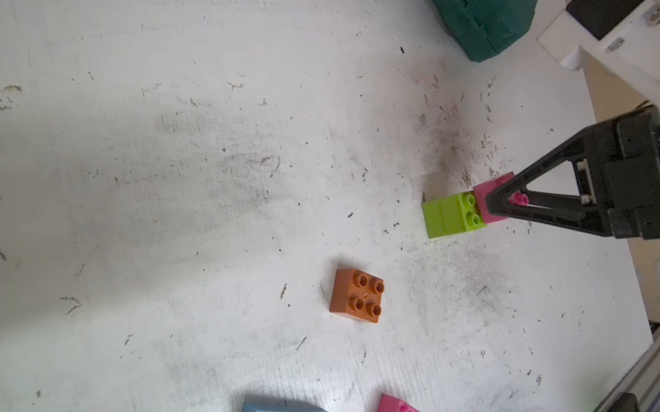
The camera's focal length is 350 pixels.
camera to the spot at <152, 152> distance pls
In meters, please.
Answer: 0.203 m.
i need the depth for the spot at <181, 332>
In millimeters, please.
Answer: 190 mm.
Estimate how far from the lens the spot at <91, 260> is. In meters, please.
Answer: 0.171 m.
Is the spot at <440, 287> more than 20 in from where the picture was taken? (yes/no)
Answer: No.
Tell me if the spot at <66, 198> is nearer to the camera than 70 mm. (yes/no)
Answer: No.
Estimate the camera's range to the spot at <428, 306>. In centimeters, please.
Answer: 31.7 cm.
